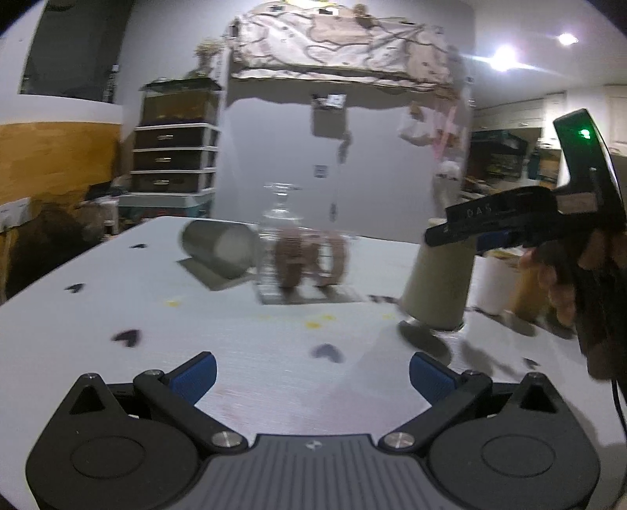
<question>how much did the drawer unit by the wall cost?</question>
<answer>Can't tell, the photo doesn't show any price for it.</answer>
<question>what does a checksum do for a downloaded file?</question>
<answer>It lets you check that the file wasn't corrupted or changed in transfer.</answer>
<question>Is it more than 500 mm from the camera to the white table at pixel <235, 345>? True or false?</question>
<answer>False.</answer>
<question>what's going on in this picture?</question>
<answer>A gripper camera looks across a white table with cups and glassware while someone at the right holds a black gripper device near a pale cup.</answer>
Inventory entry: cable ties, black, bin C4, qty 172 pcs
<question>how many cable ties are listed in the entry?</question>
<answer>172 pcs</answer>
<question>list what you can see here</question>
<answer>A white table with cups, a stemmed glass and heart-shaped marks, a hand holding a black gripper device, a drawer unit, and black gripper jaws with blue pads in front.</answer>
